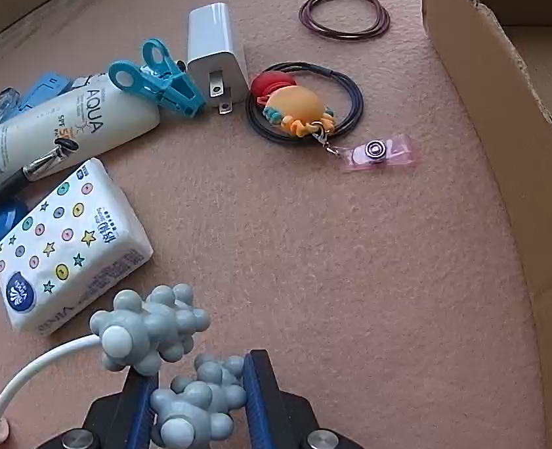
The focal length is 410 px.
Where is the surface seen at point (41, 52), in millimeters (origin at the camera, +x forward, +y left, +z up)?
(293, 200, 160)

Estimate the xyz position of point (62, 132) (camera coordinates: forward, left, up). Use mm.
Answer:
(198, 116, 54)

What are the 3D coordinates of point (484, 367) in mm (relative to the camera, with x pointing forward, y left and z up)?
(129, -79, -49)

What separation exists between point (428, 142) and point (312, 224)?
0.216 feet

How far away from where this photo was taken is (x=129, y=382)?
0.305 ft

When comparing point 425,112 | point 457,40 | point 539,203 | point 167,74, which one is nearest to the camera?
point 539,203

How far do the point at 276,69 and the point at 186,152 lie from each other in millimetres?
66

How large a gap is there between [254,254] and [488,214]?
101mm

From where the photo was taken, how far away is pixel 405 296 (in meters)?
0.147

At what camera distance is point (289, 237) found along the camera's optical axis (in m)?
0.168

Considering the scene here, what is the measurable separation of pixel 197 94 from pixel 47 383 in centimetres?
16.6

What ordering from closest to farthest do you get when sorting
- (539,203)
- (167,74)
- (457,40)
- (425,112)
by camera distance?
(539,203) < (457,40) < (425,112) < (167,74)

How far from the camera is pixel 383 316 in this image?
0.146 meters

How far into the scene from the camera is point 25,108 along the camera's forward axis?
0.250 meters

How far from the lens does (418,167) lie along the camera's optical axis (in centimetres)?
16.8

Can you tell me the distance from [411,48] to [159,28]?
170 millimetres

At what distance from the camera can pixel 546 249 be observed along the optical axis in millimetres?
112

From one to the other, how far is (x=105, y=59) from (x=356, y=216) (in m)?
0.212

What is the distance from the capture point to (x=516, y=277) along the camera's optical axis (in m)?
0.140

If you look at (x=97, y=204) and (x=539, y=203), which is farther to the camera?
(x=97, y=204)

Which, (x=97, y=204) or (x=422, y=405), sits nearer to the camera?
(x=422, y=405)

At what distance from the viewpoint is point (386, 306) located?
0.148 metres

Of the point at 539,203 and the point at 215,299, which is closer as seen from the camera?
the point at 539,203
